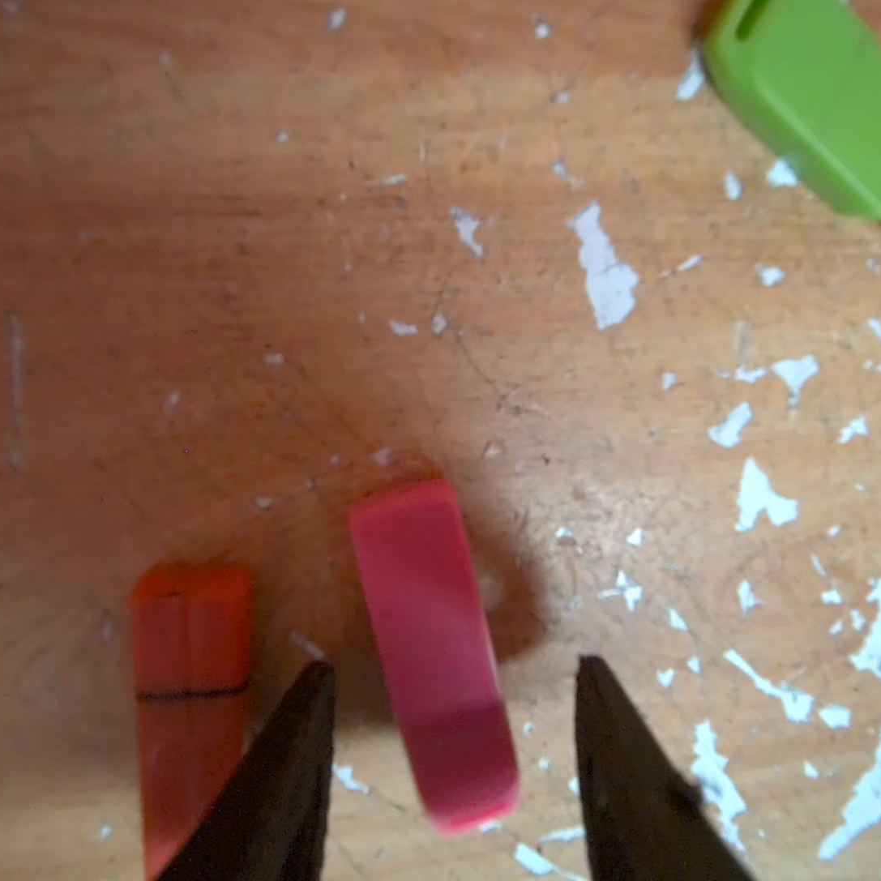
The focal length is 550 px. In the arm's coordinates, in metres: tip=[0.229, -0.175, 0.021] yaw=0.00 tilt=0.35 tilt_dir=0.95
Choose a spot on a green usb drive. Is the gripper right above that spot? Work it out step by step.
Green usb drive: pixel (809, 79)
Going straight down, the gripper lands at: (454, 687)
Gap right in the image ~ 0.056 m
Gap up in the image ~ 0.095 m
Image right, in the arm's axes = (cos(yaw), sin(yaw)) = (cos(0.00), sin(0.00)) = (1.000, 0.000)
Image up, in the arm's axes = (-sin(yaw), cos(yaw)) = (0.000, 1.000)
Move = gap right * image right + gap up * image up = 0.056 * (1.000, 0.000) + 0.095 * (0.000, 1.000) = (0.056, 0.095) m
New position = tip + move = (0.229, -0.175) + (0.056, 0.095) = (0.285, -0.080) m
Length of the move = sqrt(0.056**2 + 0.095**2) = 0.110 m
Lined up (within 0.02 m)? 0.110 >= 0.02, so no
